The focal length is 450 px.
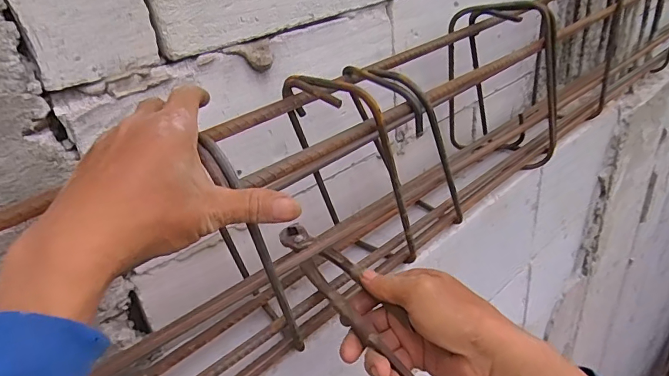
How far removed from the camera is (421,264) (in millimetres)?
553

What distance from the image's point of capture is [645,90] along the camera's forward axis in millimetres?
913

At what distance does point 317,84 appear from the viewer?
15.44 inches

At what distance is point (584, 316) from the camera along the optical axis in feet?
3.721

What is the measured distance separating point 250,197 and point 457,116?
52.4cm

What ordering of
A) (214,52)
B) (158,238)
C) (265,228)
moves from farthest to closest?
(265,228) > (214,52) > (158,238)

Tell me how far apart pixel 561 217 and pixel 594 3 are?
0.419m

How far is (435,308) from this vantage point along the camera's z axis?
0.327m

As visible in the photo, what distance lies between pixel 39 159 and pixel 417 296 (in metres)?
0.321

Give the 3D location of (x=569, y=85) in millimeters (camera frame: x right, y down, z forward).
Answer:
(469, -205, 898)

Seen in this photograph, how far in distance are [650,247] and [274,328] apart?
1610 mm

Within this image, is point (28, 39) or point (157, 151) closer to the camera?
point (157, 151)

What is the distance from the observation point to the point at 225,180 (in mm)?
289

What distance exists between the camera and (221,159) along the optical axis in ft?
0.954

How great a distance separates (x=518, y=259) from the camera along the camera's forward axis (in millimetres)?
767

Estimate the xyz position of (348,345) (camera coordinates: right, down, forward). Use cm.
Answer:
(1.2, 12.6, 36.0)

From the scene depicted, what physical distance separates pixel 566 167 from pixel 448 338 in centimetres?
54.1

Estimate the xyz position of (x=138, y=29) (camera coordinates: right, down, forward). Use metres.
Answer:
(-0.166, -0.134, 0.382)

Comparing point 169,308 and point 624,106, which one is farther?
point 624,106

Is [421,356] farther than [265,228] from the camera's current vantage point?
No

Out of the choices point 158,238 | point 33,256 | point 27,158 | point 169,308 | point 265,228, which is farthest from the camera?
point 265,228

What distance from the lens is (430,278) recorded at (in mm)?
344
